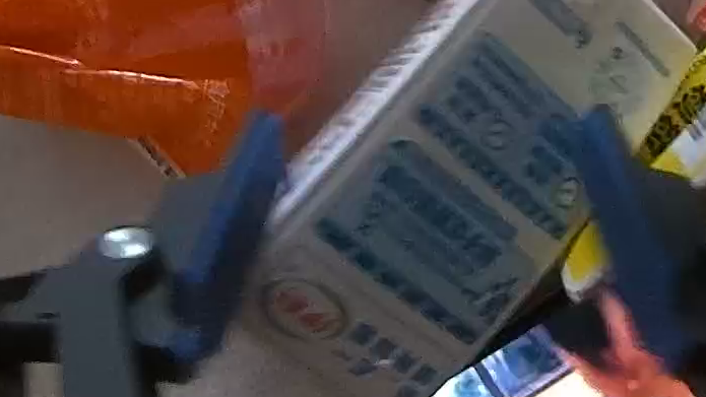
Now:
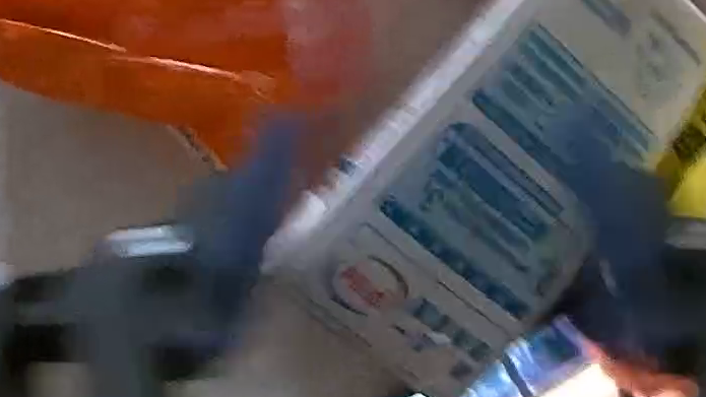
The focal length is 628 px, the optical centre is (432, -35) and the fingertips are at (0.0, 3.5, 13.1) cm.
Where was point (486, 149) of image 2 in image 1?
[429, 168]
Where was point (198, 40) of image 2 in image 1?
[156, 50]
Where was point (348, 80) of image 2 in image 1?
[308, 86]
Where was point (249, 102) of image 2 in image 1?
[207, 110]
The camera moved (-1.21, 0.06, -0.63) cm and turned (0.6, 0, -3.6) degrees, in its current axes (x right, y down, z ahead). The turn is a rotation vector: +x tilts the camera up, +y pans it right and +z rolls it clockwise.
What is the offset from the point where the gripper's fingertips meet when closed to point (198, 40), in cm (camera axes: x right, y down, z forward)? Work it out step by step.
In image 1: (156, 50)
Lens distortion: too large to triangulate
Depth ~ 14.0 cm
Right of the camera ~ -5.5 cm
Down from the camera ~ 1.8 cm
Offset = (right, down, depth) - fingertips = (-5.5, 1.8, 14.0) - (0.0, 3.5, 13.1) = (-5.5, -1.7, 0.9) cm
Between the fingers? no
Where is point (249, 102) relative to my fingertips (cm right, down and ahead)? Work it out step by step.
In image 1: (207, 110)
Lens distortion: too large to triangulate
Depth ~ 13.7 cm
Right of the camera ~ -4.2 cm
Down from the camera ~ 3.1 cm
Offset = (right, down, depth) - fingertips = (-4.2, 3.1, 13.7) - (0.0, 3.5, 13.1) = (-4.2, -0.4, 0.6) cm
Between the fingers? maybe
